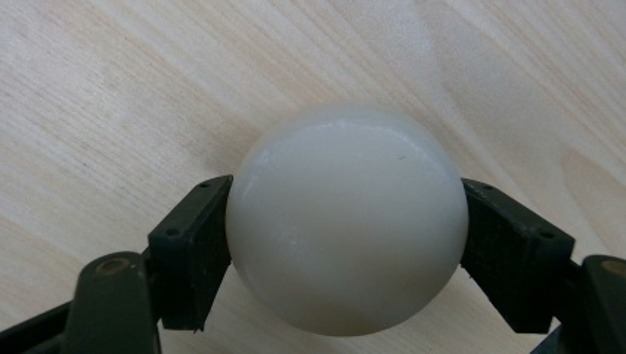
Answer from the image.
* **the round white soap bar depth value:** 7.7cm
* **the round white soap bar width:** 6.3cm
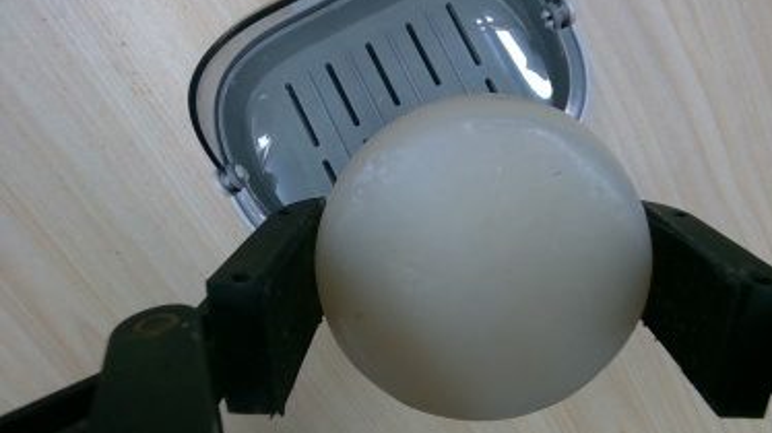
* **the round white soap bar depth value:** 7.8cm
